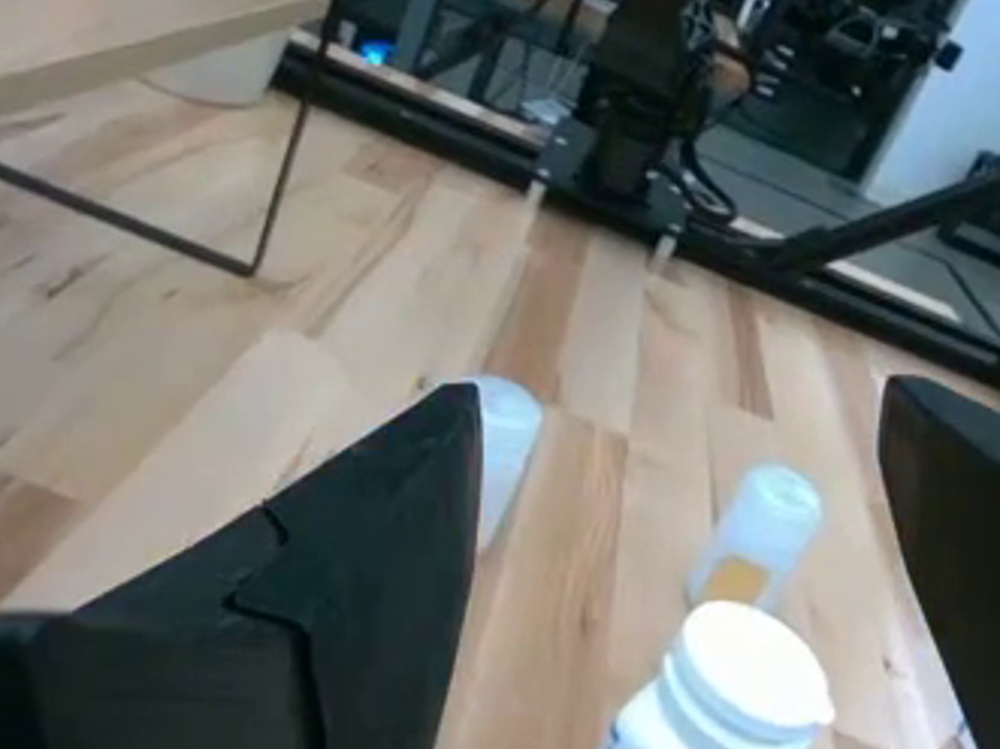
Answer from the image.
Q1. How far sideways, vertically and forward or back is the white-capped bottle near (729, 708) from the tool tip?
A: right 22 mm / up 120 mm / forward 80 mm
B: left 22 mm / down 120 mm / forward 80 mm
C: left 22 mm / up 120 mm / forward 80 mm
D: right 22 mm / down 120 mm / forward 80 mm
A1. D

